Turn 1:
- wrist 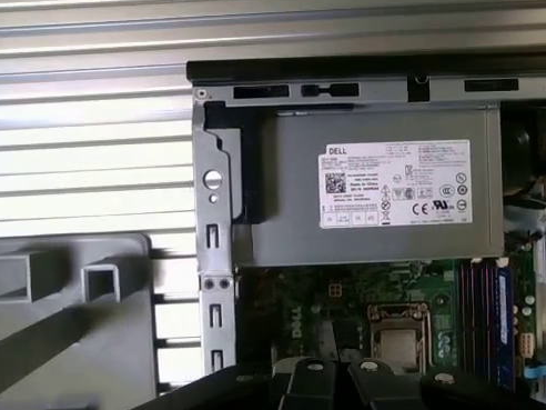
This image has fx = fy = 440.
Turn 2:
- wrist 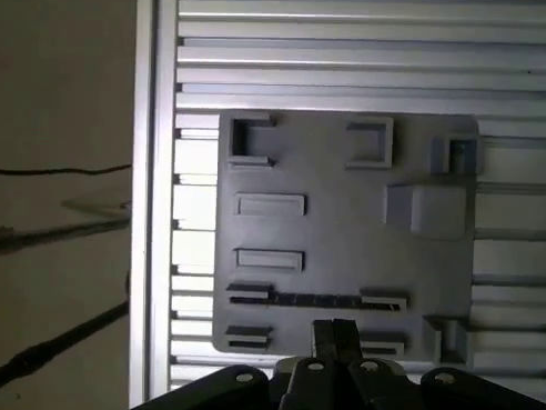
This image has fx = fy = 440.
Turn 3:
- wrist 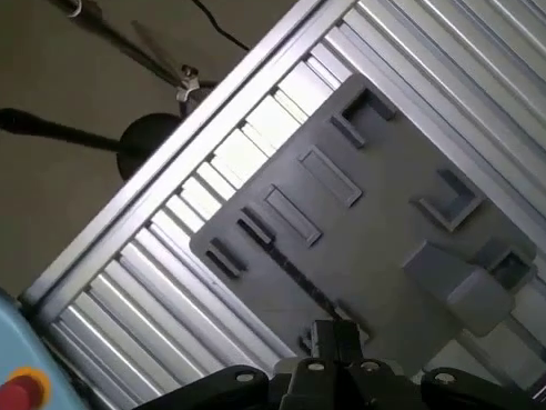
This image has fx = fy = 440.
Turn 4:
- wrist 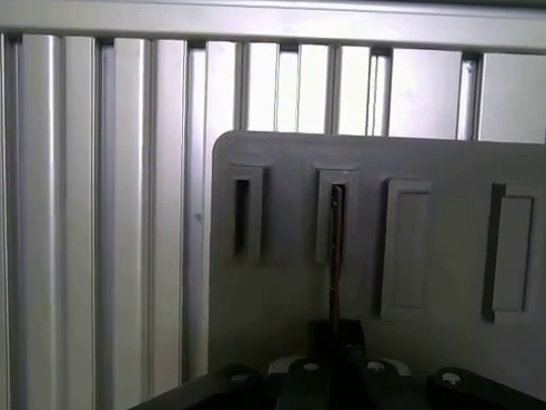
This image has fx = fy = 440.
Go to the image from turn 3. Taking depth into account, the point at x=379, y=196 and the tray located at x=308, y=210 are 2.4 in apart.
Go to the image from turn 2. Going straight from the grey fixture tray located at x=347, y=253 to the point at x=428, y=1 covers 8.8 in.
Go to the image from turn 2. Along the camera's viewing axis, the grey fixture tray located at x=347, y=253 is 14.4 in out.
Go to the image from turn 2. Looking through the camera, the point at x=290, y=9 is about 14.7 in away.
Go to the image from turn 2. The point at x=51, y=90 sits 48.1 in from the camera.
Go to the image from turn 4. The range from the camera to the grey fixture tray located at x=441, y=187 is 7.1 in.
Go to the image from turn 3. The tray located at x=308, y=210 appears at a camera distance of 14.4 in.
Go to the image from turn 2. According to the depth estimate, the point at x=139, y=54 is 15.2 in from the camera.
